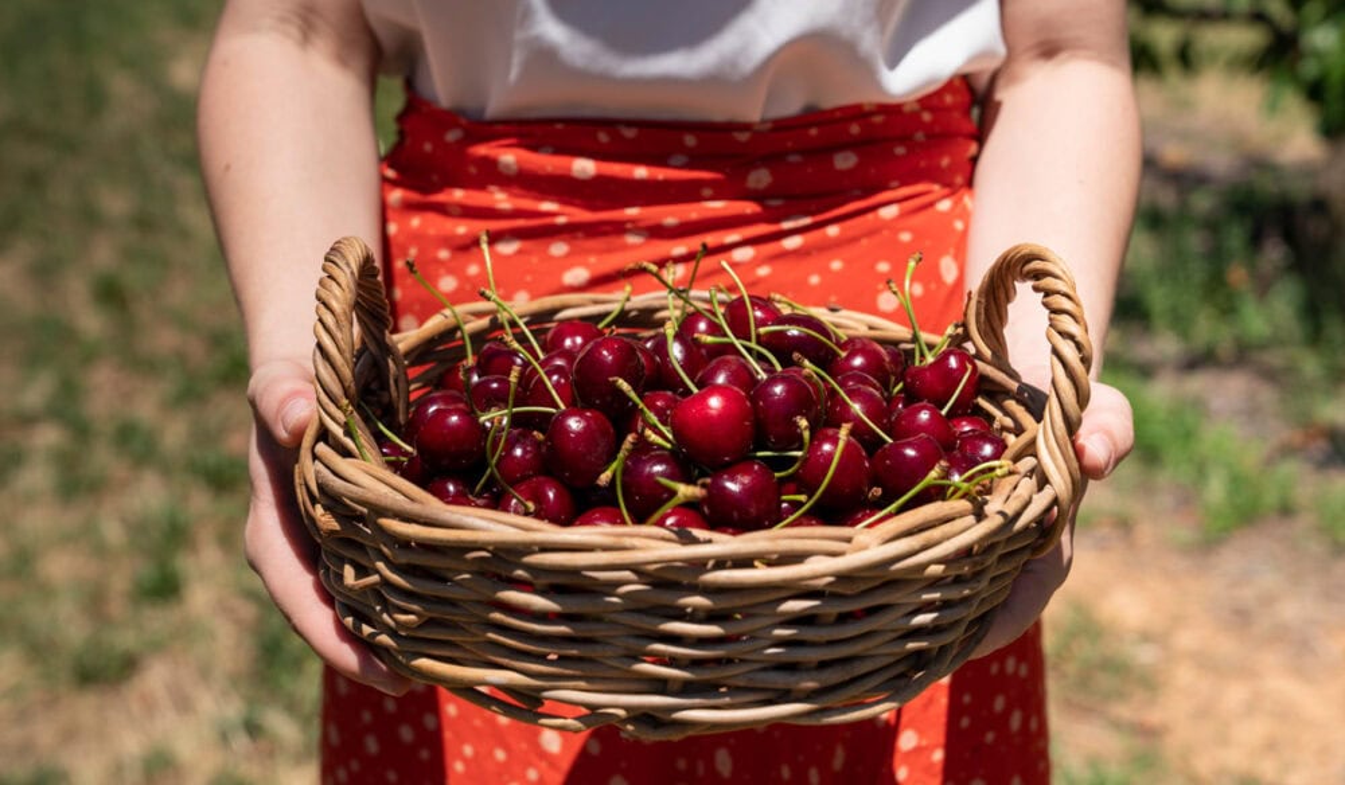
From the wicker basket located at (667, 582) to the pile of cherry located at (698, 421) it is 3.2 in.
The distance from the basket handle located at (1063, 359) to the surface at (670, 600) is 5.7 in.
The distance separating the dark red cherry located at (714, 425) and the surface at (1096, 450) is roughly 4.8 in.
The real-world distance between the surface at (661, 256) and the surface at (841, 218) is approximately 2.7 in.
